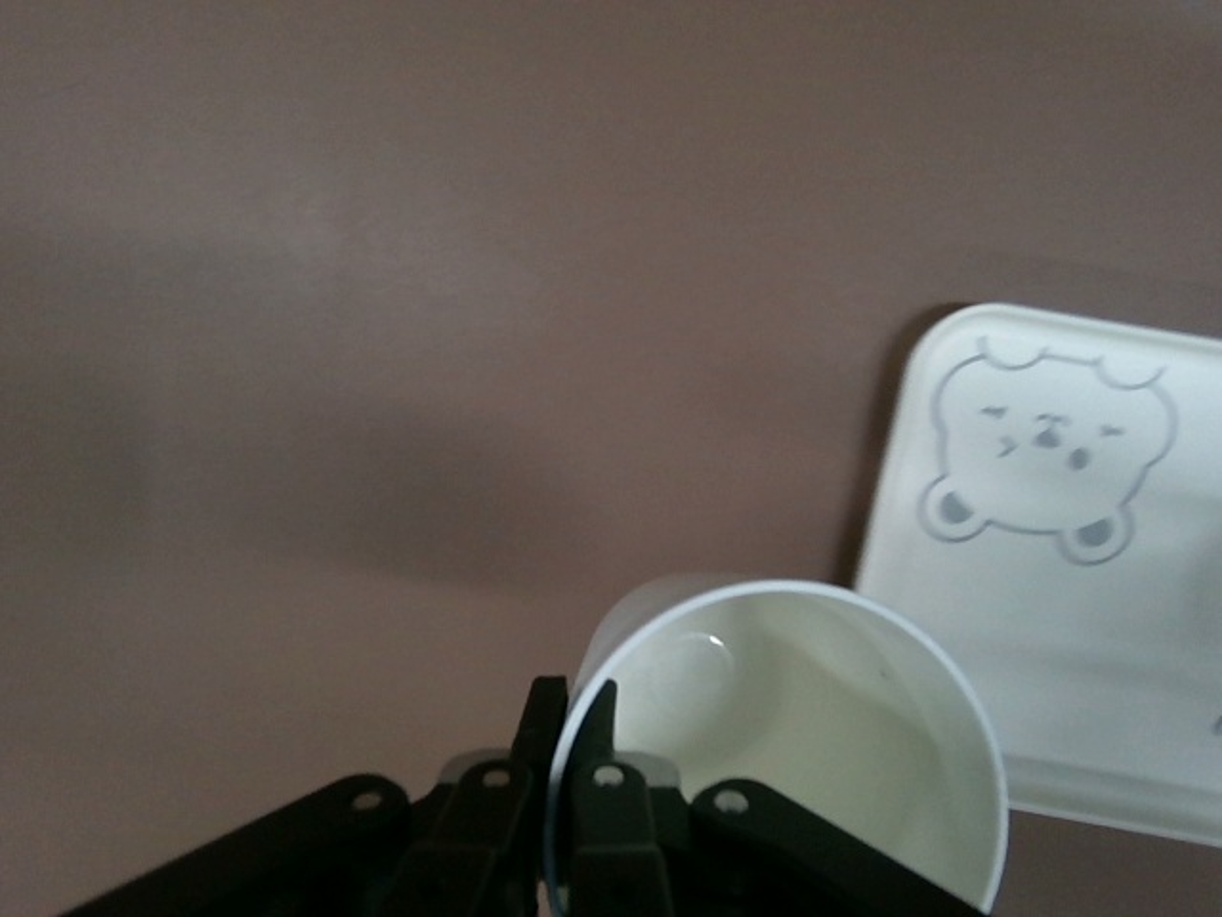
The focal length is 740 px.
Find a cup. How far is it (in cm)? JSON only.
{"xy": [795, 686], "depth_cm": 19.7}
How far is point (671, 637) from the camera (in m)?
0.203
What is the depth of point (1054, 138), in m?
0.299
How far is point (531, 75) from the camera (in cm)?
30.5
